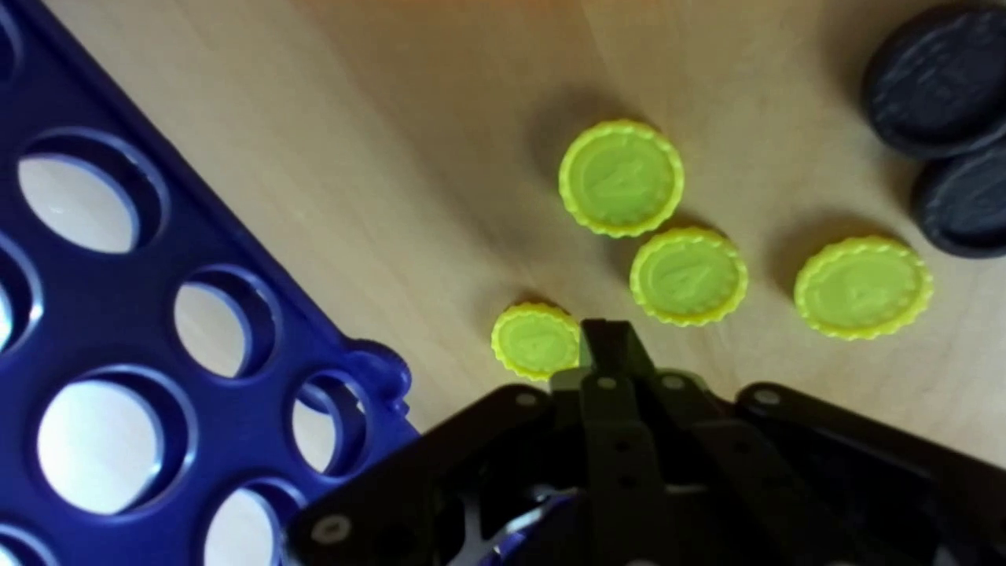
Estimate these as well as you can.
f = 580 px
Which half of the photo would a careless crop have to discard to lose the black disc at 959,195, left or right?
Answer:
Right
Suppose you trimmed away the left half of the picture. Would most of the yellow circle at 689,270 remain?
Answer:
Yes
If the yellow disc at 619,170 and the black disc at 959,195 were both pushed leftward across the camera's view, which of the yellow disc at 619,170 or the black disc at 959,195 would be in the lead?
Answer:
The yellow disc
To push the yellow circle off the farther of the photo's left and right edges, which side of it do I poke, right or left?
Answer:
Right
